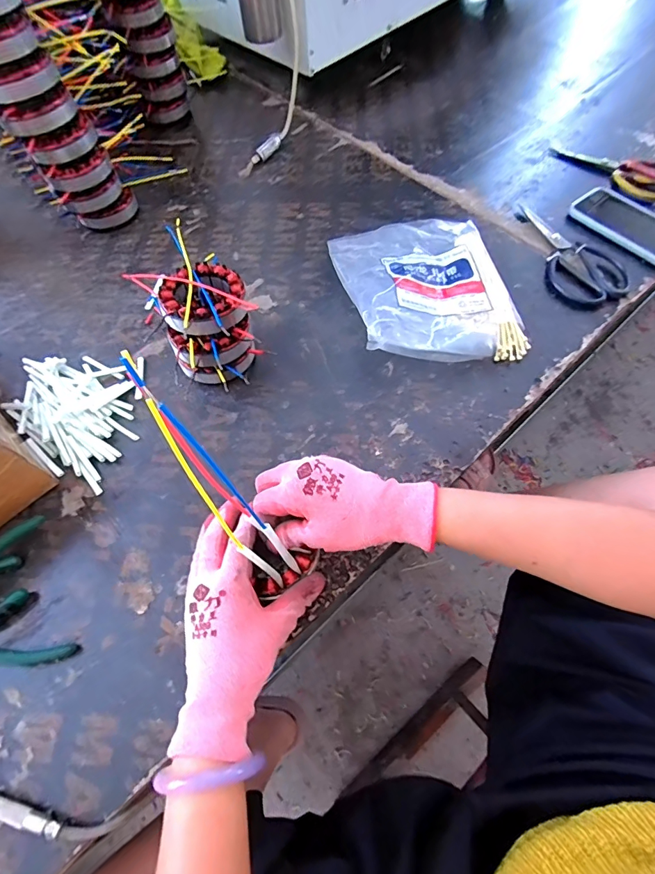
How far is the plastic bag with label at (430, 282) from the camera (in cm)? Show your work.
Endpoints: (328, 242), (529, 349)
Actual size ≈ 28.1 cm
Size in the image = √((529 − 328)² + (349 − 242)²) = 228 px
Focal length ≈ 410 px
Distance from the camera = focal length × actual size / size in the image = 410 × 28.1 / 228 = 50.5 cm
